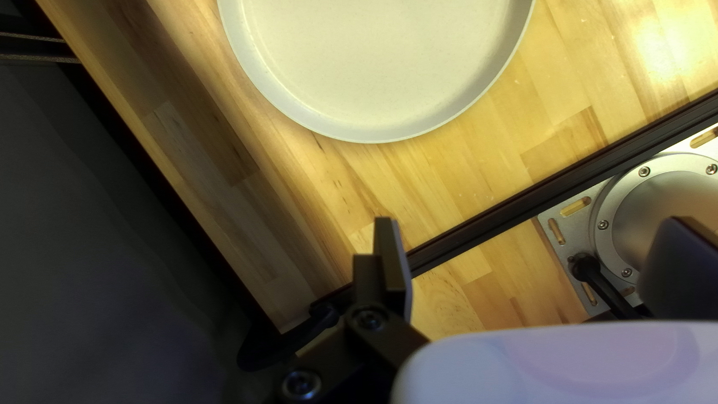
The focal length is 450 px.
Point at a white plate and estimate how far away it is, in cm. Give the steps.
Location: (371, 68)
Opposite edges: (245, 71), (501, 71)
Size in the image = 501 − 245 = 256 px
Real size ≈ 21.3 cm
Depth = focal length × real size / size in the image = 450 × 21.3 / 256 = 37.4 cm
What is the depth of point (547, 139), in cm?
39.7
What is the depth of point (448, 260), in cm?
44.0
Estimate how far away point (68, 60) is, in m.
0.42
